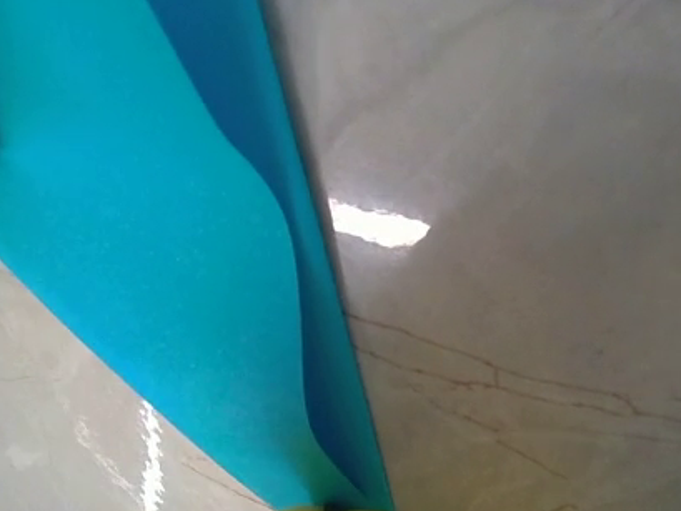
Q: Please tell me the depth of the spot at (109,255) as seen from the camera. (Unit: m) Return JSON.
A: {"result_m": 0.087}
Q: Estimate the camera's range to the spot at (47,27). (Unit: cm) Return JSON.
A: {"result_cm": 7.4}
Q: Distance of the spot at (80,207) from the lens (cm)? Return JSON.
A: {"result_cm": 8.5}
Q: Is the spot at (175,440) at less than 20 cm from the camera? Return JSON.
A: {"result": true}
